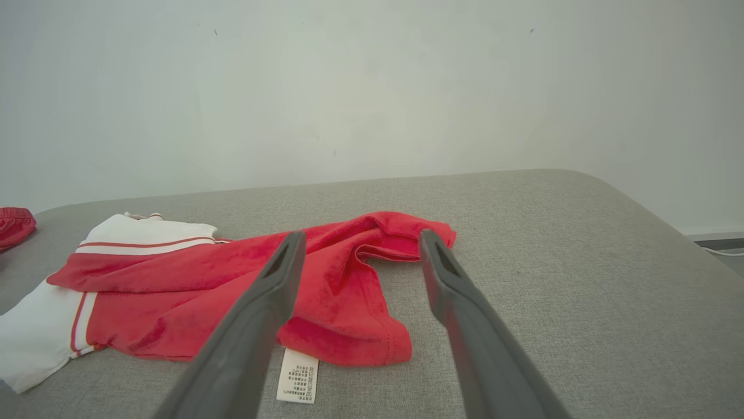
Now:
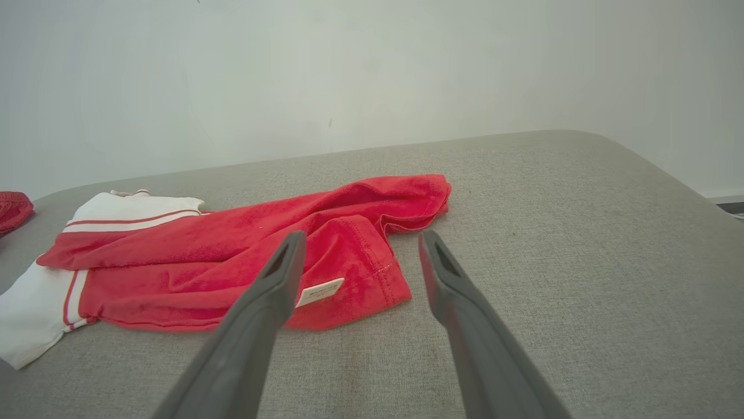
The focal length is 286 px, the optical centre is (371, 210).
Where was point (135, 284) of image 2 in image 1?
[149, 311]
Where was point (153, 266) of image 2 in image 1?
[168, 294]
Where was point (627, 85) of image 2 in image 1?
[615, 129]
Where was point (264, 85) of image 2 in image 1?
[274, 114]
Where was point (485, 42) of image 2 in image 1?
[484, 86]
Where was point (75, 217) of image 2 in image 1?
[89, 238]
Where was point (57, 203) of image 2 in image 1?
[58, 221]
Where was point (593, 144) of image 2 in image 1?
[586, 185]
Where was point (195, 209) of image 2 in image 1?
[210, 237]
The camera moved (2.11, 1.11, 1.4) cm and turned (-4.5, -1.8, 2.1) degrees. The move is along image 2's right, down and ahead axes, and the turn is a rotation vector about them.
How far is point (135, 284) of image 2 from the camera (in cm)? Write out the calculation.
In image 1: (149, 311)
Lens distortion: small
Without the rotation = (149, 311) rotated by (4.5, 1.8, -2.1) degrees = (171, 292)
Shift in x = 171 - 135 = 36 px
Pixels from centre = 171 - 371 = -200 px
Depth = (focal length * move right - pixels from centre * move ahead) / shift = (286 * 2.11 - (-200) * 1.4) / 36 = (603.46 - (-280)) / 36 = 883.46 / 36 = 24.5 cm
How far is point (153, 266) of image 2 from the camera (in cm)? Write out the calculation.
In image 1: (168, 294)
Lens distortion: small
Without the rotation = (168, 294) rotated by (4.5, 1.8, -2.1) degrees = (188, 275)
Shift in x = 188 - 153 = 35 px
Pixels from centre = 188 - 371 = -183 px
Depth = (focal length * move right - pixels from centre * move ahead) / shift = (286 * 2.11 - (-183) * 1.4) / 35 = (603.46 - (-256.2)) / 35 = 859.66 / 35 = 24.6 cm
